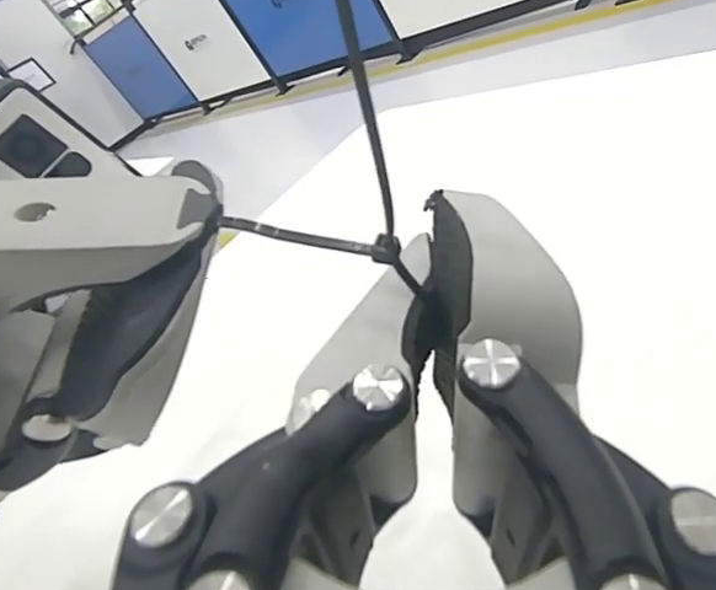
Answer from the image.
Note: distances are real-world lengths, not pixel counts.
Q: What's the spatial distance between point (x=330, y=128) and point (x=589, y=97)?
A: They're about 2.503 m apart.
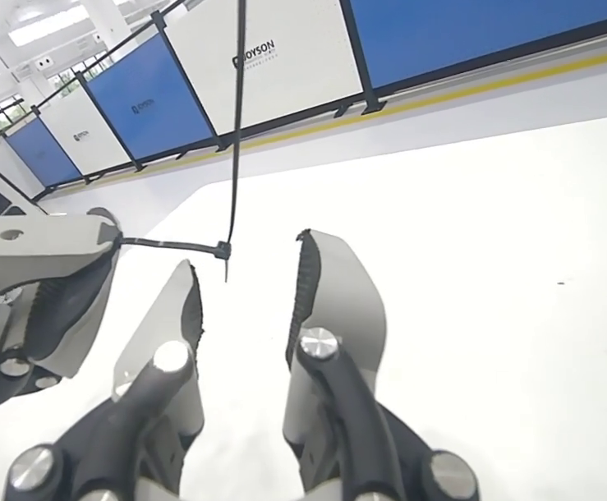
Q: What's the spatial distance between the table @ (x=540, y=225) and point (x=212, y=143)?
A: They're about 3.239 m apart.
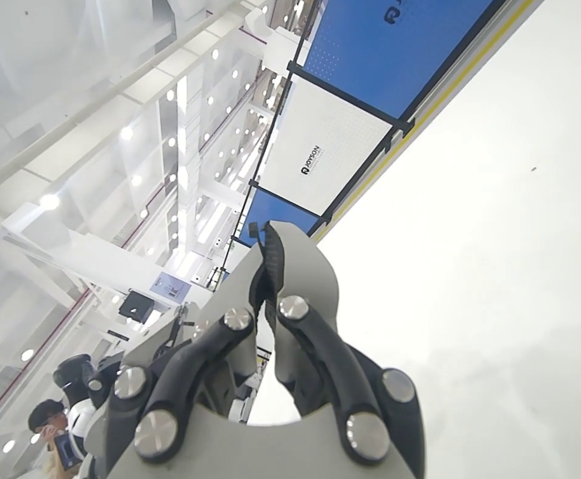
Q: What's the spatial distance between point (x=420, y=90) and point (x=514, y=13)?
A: They're about 0.608 m apart.
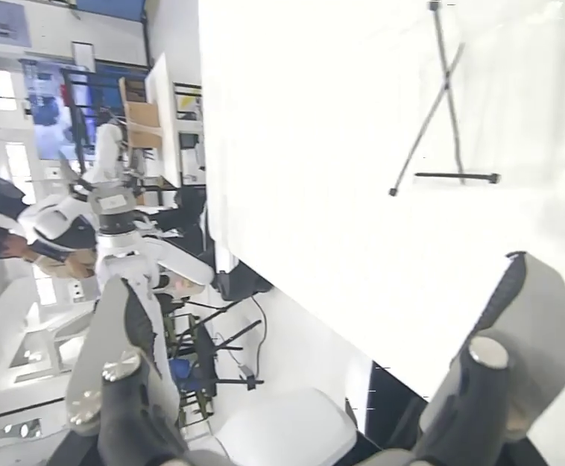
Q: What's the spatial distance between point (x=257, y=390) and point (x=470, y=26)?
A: They're about 3.099 m apart.
